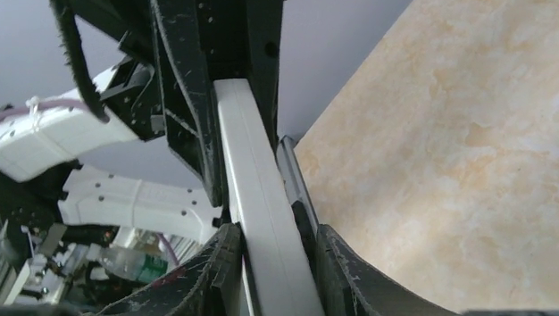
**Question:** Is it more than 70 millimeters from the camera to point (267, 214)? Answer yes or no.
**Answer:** Yes

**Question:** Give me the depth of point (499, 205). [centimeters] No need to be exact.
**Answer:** 36 centimeters

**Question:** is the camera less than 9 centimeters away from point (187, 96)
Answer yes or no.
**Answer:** No

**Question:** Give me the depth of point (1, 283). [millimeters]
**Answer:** 756 millimeters

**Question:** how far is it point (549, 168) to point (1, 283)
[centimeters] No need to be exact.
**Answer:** 93 centimeters

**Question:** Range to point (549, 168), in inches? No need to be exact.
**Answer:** 13 inches

